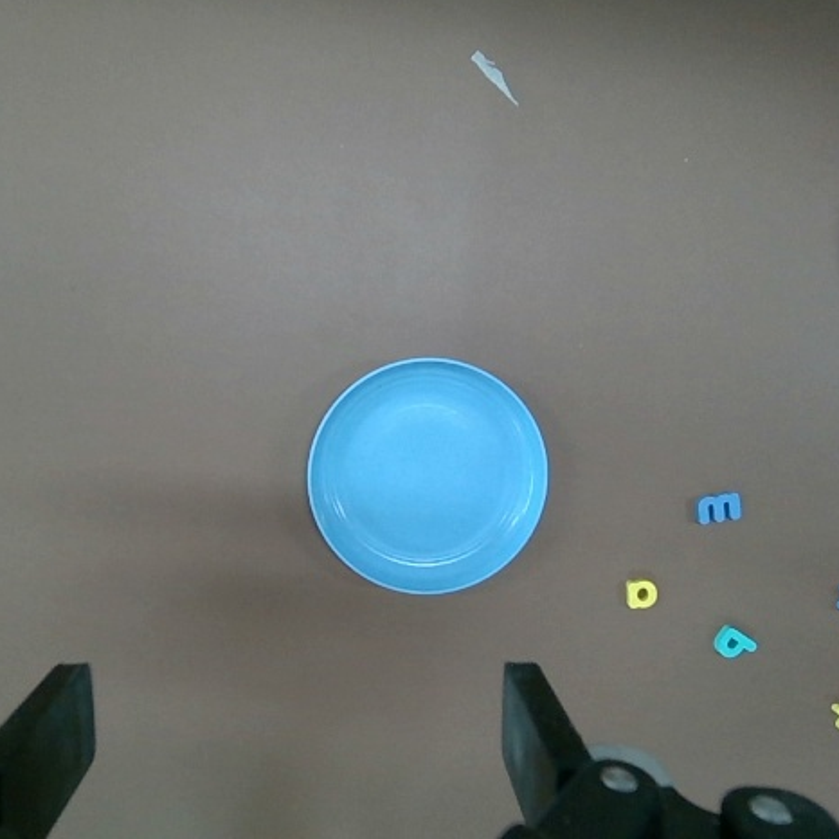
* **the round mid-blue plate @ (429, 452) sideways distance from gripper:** 8 centimetres right
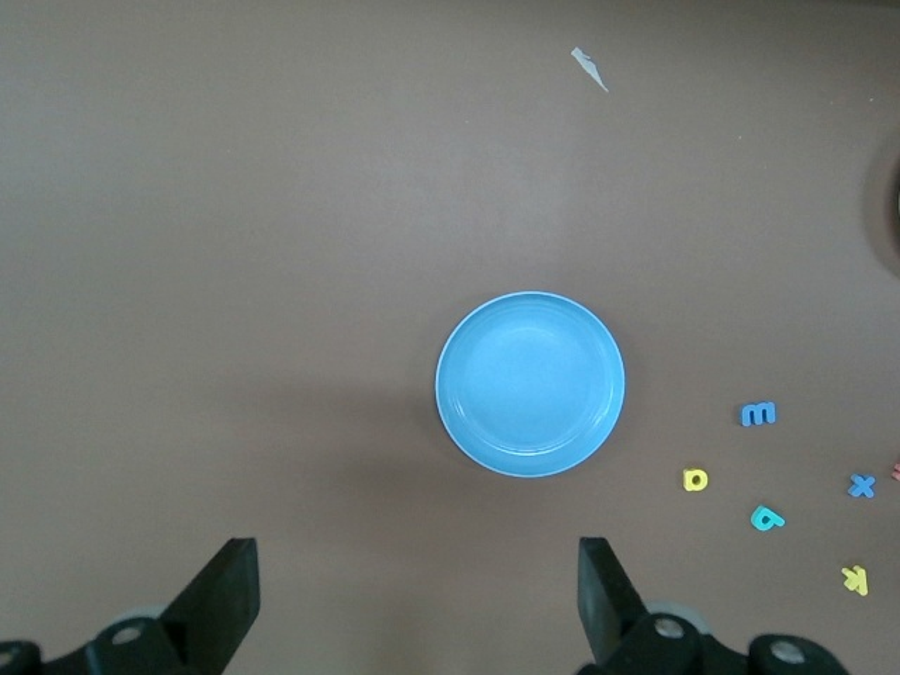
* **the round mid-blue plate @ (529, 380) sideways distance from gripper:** 9 centimetres right
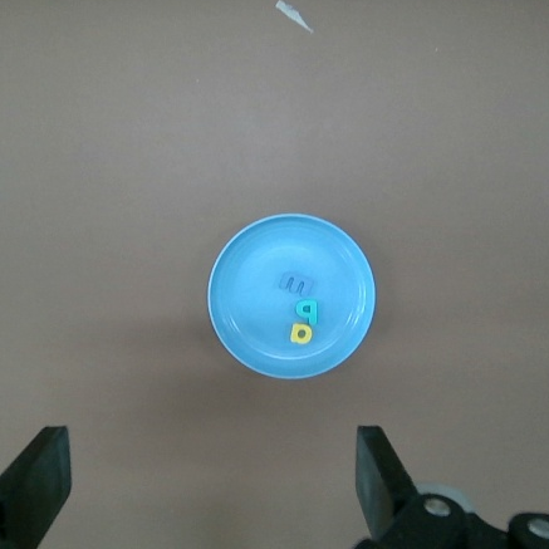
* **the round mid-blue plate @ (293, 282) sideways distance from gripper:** 7 centimetres right
